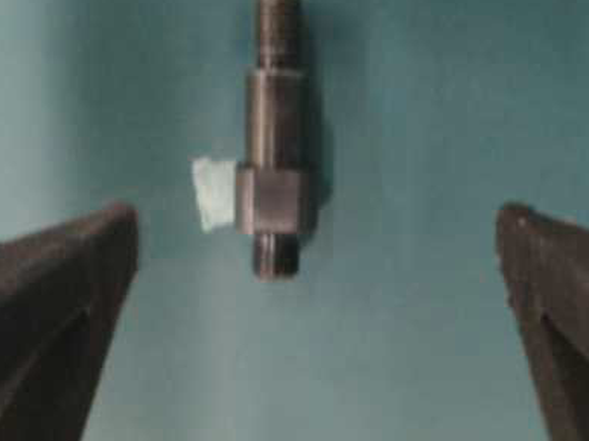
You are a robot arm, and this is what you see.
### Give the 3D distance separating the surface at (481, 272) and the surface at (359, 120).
4.8 cm.

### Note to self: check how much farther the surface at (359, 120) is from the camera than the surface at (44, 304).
11.2 cm.

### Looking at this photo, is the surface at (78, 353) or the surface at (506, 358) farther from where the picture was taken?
The surface at (506, 358).

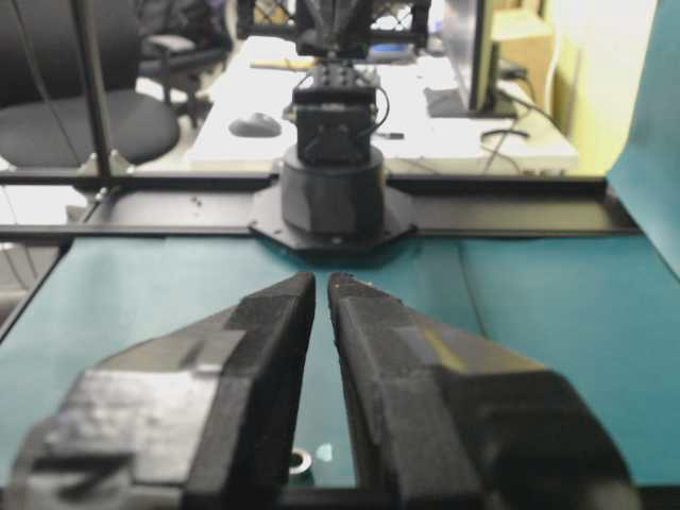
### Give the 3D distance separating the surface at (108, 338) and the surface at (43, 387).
7.2 cm.

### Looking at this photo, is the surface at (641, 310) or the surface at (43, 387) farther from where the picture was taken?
The surface at (641, 310).

